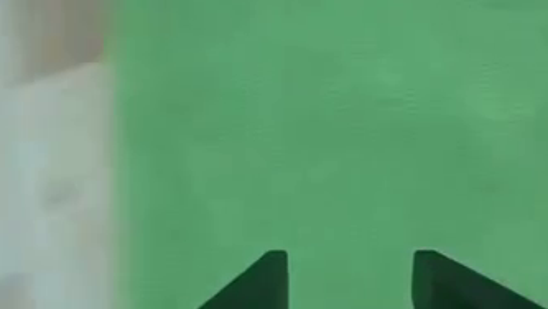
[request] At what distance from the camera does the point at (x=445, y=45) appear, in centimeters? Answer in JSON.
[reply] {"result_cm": 18.9}
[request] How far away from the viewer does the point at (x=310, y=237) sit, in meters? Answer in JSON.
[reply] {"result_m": 0.180}
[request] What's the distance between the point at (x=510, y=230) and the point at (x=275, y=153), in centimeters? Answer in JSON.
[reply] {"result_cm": 8.3}
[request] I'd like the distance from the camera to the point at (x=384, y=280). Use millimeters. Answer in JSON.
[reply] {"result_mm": 171}
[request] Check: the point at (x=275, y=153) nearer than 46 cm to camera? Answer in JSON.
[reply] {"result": true}
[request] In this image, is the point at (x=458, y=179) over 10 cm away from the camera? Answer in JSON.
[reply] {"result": true}
